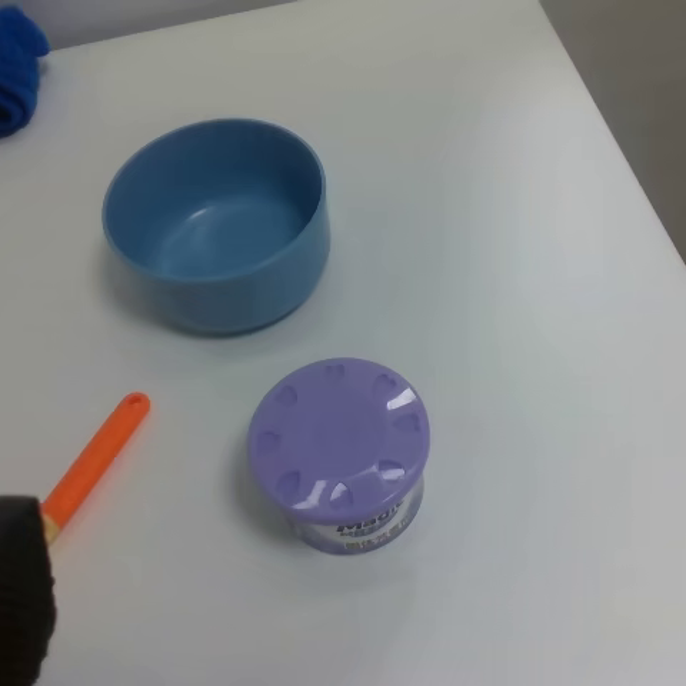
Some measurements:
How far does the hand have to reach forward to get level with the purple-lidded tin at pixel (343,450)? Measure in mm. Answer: ~212mm.
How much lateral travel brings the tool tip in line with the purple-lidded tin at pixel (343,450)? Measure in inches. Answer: Left by 0.6in.
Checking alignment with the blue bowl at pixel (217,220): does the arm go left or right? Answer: Left.
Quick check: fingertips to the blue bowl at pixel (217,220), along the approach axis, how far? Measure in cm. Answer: ~39.0cm.
